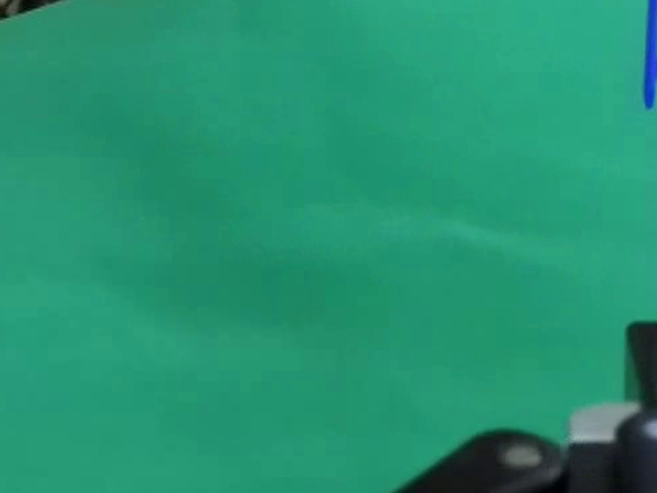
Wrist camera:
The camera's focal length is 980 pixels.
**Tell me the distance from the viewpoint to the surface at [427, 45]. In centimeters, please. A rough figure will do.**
46cm

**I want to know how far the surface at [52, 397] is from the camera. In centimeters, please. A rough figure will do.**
35cm

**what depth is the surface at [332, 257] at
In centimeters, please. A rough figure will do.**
40cm

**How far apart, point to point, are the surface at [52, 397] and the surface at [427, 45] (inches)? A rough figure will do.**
9in

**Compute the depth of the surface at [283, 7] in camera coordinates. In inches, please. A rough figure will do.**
18in

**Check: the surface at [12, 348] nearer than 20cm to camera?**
No

